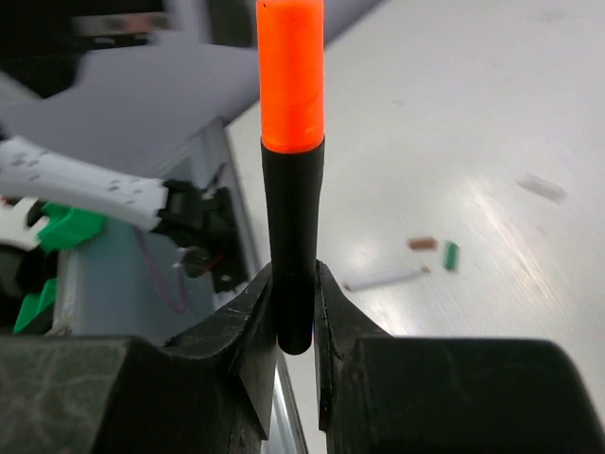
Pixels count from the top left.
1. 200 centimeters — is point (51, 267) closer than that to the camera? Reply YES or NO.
YES.
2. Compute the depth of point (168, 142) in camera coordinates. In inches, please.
32.3 inches.
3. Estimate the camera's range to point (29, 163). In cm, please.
44.0 centimeters.
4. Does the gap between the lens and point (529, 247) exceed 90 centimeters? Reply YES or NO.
NO.
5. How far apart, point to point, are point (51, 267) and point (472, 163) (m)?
1.414 meters.
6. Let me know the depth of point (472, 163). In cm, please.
47.1 centimeters.
